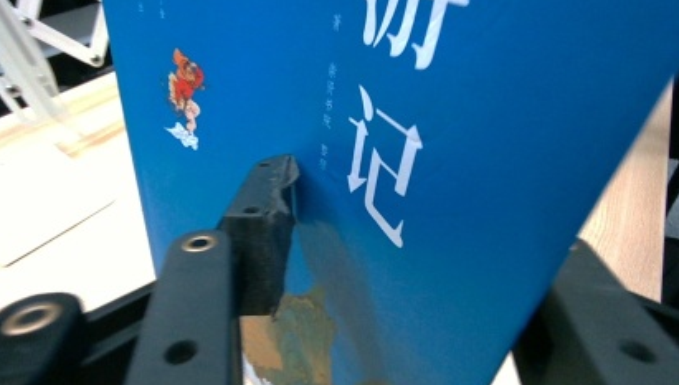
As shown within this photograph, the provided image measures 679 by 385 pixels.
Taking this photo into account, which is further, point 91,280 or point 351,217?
point 91,280

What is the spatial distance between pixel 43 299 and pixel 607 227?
0.299 metres

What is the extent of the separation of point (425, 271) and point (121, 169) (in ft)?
1.072

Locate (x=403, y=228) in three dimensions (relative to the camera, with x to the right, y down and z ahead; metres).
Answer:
(0.012, 0.007, 0.069)

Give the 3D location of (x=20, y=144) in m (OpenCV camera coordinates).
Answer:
(-0.318, -0.048, 0.352)

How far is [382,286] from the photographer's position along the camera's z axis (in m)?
0.079

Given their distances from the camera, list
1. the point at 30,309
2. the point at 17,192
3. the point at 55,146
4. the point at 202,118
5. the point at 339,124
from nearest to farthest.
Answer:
the point at 30,309, the point at 339,124, the point at 202,118, the point at 17,192, the point at 55,146

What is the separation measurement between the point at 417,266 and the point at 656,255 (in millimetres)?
245

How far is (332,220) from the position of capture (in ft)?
0.285

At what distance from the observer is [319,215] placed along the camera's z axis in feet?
0.296

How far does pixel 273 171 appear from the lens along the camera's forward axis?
3.48 inches

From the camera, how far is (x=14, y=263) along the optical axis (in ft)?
0.792

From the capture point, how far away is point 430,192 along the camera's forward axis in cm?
6.2

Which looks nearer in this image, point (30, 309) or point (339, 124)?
point (30, 309)

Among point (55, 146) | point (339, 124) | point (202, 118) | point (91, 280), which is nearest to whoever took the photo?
point (339, 124)

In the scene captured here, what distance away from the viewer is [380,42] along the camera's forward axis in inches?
2.47

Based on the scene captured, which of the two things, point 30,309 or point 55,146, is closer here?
point 30,309

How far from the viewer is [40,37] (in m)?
0.318

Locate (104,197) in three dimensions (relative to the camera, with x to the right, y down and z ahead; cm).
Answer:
(-18.9, 0.4, 28.6)

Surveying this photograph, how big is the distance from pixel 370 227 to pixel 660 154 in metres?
0.346

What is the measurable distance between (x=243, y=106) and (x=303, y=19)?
3.0 centimetres

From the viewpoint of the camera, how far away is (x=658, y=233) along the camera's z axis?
239 mm

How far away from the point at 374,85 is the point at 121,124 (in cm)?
38.9
